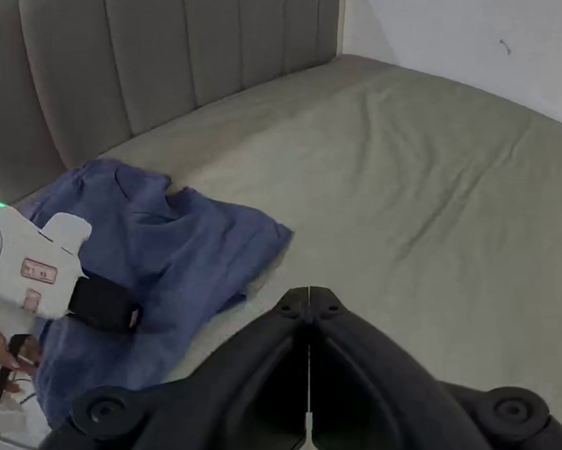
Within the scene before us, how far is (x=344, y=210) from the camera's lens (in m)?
0.389

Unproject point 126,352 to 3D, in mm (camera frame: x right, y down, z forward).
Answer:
(-156, 134, 261)

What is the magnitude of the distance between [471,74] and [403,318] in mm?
862

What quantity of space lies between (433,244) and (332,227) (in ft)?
0.430

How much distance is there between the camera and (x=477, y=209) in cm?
37.3

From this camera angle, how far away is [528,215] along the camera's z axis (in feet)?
1.156

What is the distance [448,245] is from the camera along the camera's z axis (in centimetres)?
33.4

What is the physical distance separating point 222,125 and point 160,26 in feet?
0.800

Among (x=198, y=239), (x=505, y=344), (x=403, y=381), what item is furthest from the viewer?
(x=198, y=239)

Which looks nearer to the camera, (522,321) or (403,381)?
(403,381)

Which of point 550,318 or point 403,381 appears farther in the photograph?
point 550,318

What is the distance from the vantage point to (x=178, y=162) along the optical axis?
48.5 cm

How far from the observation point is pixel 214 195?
419 millimetres

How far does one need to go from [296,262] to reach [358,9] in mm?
978

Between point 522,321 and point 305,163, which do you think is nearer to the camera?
point 522,321

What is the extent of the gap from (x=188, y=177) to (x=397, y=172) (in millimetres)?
332

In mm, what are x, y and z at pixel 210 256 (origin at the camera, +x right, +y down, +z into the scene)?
(-81, 37, 335)

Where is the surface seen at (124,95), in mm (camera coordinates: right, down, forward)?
(-316, -237, 489)

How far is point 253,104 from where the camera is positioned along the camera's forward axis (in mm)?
632

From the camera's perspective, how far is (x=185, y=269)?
32.9 cm

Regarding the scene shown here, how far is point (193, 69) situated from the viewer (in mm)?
572

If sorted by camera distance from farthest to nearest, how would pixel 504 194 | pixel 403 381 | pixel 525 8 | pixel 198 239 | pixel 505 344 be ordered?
pixel 525 8
pixel 504 194
pixel 198 239
pixel 505 344
pixel 403 381

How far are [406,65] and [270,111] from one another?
606 mm
